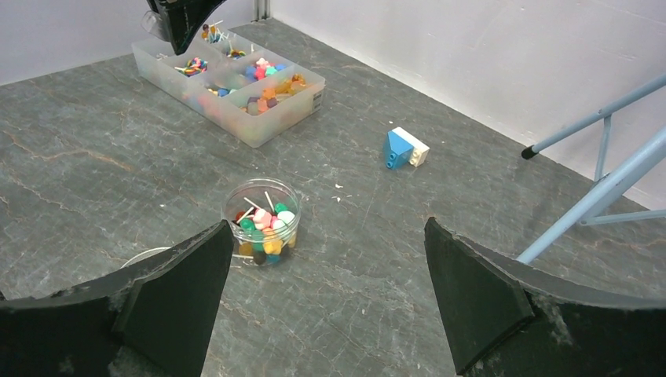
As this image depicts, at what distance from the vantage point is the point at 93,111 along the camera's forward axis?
51.2 cm

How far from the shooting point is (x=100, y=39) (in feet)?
2.182

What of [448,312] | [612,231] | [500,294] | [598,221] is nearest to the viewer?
[500,294]

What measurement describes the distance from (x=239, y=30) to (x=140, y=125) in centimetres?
40.2

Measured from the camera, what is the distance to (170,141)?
492 millimetres

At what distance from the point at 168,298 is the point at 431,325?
12.82 inches

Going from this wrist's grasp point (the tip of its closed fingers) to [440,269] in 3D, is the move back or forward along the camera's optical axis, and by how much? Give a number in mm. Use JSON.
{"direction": "back", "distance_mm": 21}

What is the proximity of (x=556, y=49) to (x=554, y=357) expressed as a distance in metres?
0.650

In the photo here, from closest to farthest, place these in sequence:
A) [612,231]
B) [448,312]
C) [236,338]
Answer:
[448,312] → [236,338] → [612,231]

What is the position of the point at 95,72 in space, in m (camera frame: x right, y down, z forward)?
(-0.409, -0.203, 0.584)

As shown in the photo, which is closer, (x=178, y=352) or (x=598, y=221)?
(x=178, y=352)

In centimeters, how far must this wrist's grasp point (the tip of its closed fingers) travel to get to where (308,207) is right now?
29.7

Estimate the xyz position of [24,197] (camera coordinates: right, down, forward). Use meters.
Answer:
(-0.355, 0.009, 0.390)

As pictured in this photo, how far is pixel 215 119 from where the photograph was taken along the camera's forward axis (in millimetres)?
527

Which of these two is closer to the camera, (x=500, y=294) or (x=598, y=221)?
(x=500, y=294)

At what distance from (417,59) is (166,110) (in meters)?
0.502

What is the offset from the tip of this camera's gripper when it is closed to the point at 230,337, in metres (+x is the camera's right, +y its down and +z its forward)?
(-0.093, 0.122, 0.169)

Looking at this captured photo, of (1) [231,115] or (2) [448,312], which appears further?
(1) [231,115]

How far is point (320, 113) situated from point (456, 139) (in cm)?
24.9

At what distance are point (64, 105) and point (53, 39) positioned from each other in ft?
0.663

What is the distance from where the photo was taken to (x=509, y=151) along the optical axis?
1.991 feet

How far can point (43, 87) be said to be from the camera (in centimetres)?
53.3

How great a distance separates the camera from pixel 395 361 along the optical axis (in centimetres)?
32.6

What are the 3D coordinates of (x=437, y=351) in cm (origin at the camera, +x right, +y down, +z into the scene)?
(10.6, 16.2, 33.8)

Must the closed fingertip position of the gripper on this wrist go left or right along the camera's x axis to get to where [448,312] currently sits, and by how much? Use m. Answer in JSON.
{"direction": "right", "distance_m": 0.043}

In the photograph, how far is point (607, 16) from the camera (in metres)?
0.502

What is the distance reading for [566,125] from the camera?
601mm
